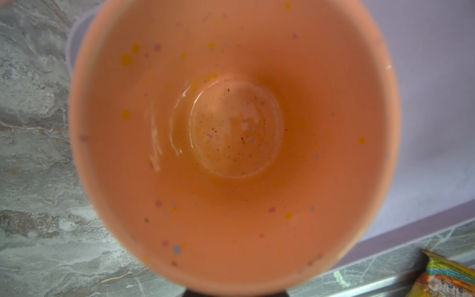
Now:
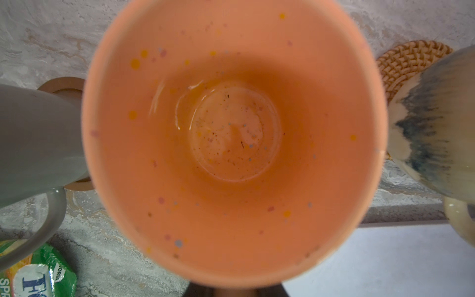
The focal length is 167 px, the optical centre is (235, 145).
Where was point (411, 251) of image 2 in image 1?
out of view
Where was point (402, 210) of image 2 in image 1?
out of view
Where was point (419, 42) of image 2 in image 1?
out of view
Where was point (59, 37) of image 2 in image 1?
out of view
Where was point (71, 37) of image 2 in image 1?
out of view
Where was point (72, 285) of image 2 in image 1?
out of view
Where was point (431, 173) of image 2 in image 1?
out of view
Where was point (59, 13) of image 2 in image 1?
out of view
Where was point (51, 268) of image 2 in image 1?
out of view
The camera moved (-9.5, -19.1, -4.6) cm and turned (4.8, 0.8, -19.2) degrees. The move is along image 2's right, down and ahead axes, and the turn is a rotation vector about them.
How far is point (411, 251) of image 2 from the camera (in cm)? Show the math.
In image 1: out of view, so can't triangulate
Estimated depth ≈ 17.9 cm
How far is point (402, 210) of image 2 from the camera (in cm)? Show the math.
In image 1: out of view, so can't triangulate
Estimated depth ≈ 17.7 cm
